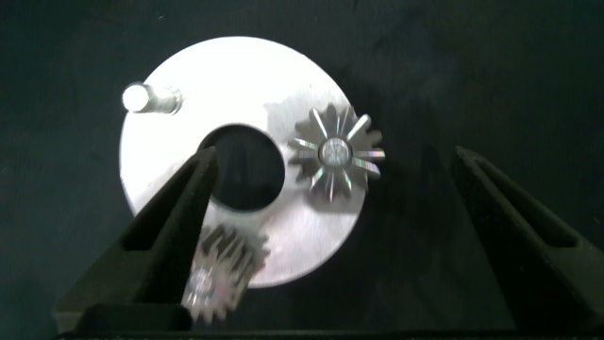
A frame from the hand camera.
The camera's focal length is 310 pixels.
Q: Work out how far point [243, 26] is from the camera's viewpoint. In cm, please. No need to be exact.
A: Point [243, 26] has a depth from the camera of 16cm.
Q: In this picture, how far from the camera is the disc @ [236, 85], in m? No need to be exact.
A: The distance from the camera to the disc @ [236, 85] is 0.16m.
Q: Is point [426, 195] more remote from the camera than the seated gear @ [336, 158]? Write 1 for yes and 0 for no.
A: 1
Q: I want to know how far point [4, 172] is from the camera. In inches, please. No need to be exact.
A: Looking through the camera, point [4, 172] is about 7in away.
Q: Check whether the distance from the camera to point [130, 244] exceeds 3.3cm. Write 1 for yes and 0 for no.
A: 1
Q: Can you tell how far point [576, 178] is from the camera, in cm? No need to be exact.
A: The z-distance from the camera to point [576, 178] is 16cm.
